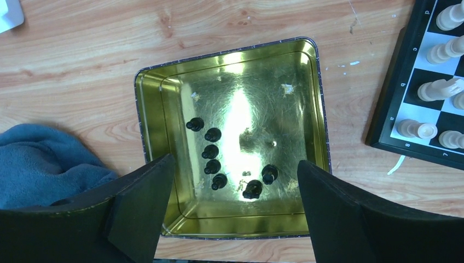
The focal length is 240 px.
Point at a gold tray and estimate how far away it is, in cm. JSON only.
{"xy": [248, 87], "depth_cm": 25.3}
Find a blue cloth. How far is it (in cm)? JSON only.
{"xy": [50, 169], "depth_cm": 25.6}
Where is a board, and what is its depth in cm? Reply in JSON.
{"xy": [400, 106], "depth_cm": 21.4}
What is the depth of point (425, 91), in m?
0.200
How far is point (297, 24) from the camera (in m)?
0.241
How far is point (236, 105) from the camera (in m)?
0.258
